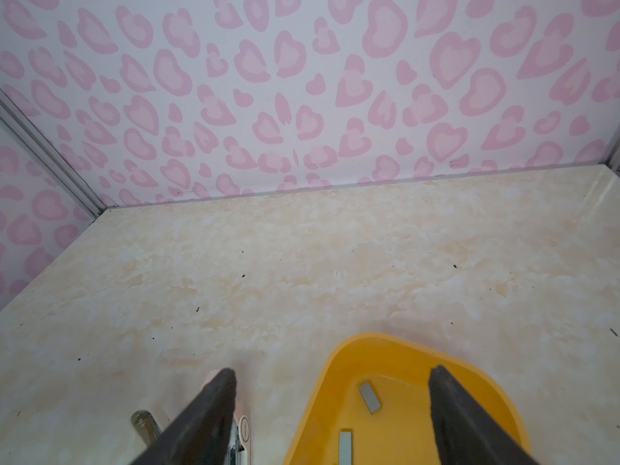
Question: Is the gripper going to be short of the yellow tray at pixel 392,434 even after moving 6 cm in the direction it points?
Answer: yes

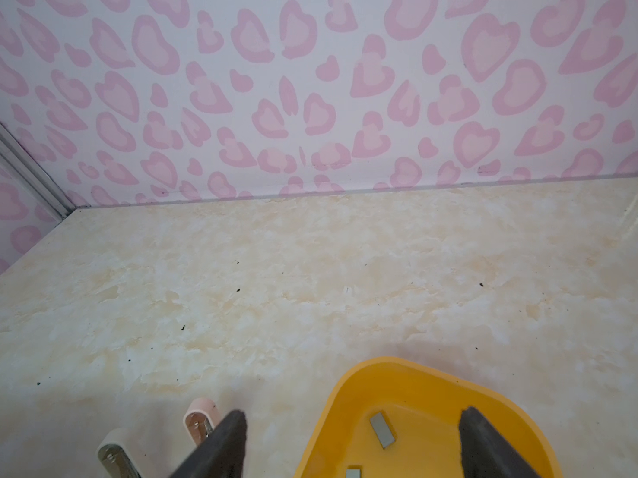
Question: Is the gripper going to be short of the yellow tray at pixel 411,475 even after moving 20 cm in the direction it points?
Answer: no

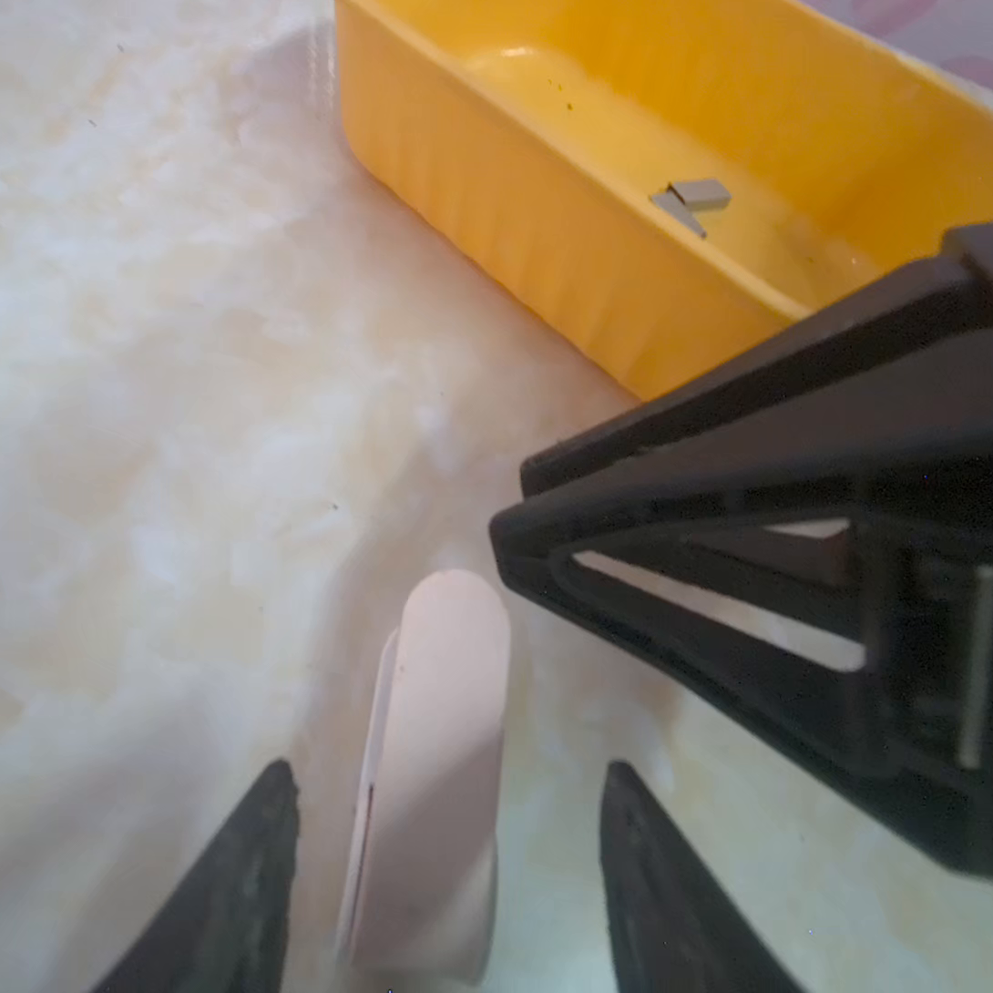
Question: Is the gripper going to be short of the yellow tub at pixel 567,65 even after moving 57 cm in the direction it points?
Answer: no

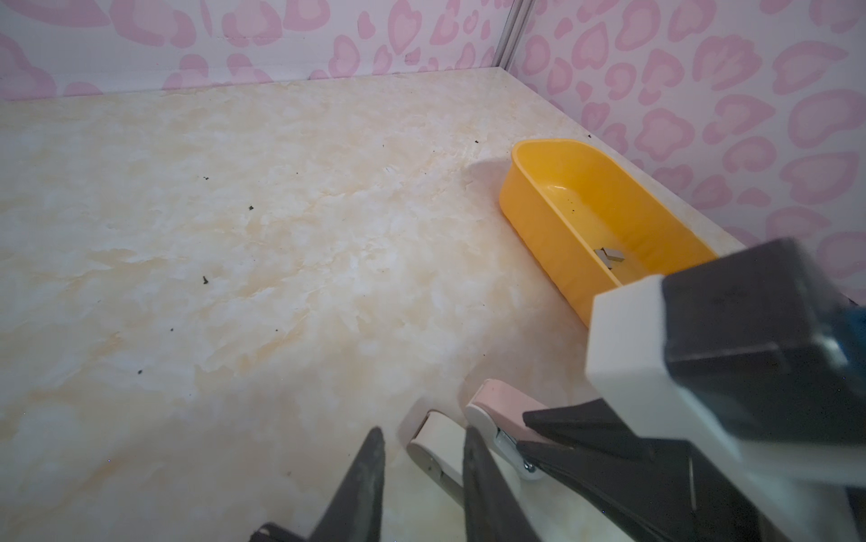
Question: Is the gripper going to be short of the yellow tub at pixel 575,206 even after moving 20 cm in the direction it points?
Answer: yes

